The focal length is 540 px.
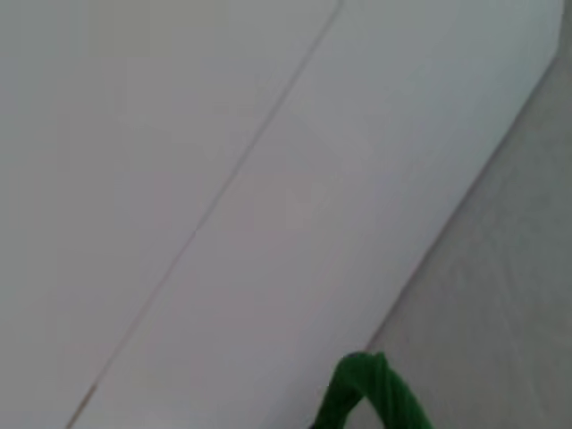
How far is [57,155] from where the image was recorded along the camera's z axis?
1.030ft

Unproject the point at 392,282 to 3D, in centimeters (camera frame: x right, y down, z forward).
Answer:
(20.9, 12.3, 101.3)

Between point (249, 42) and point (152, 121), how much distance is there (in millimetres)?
90

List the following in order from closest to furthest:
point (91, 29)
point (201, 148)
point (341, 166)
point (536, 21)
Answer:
point (91, 29)
point (201, 148)
point (341, 166)
point (536, 21)

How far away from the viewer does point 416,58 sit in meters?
0.60

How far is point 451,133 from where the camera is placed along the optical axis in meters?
0.83

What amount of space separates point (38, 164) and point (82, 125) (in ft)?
0.11

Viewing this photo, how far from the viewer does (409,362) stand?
105.0 centimetres

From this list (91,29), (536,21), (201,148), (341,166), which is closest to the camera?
(91,29)

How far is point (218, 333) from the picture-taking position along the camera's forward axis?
577 millimetres

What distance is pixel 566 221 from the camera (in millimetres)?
958

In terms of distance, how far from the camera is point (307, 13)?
41.3 cm

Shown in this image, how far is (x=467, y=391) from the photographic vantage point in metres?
0.99

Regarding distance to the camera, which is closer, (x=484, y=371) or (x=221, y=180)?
(x=221, y=180)

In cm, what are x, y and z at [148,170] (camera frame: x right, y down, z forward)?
(-9.0, -3.2, 37.4)

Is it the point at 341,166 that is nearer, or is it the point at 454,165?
the point at 341,166

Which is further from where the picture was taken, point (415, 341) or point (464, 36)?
point (415, 341)

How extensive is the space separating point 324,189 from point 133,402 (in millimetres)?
290

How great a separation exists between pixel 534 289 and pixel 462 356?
17.6cm

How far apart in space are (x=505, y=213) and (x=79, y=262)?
85.8 cm

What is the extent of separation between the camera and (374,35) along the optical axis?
1.651ft

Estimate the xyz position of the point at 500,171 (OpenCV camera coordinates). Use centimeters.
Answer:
(41.9, -8.7, 104.5)

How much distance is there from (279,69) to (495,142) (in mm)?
717
